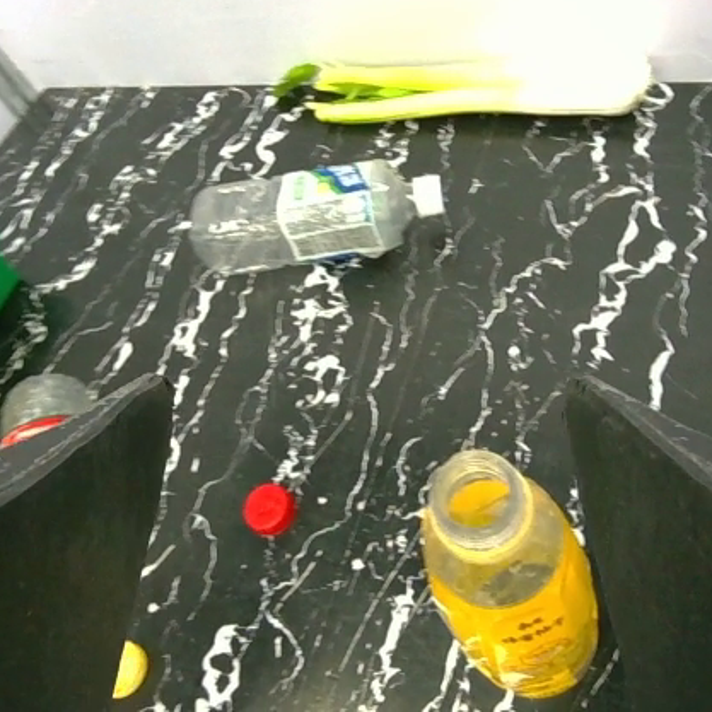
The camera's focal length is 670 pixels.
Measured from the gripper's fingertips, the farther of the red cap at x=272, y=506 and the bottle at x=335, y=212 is the bottle.
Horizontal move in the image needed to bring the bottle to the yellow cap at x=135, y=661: left.
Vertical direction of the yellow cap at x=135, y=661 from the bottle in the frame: down
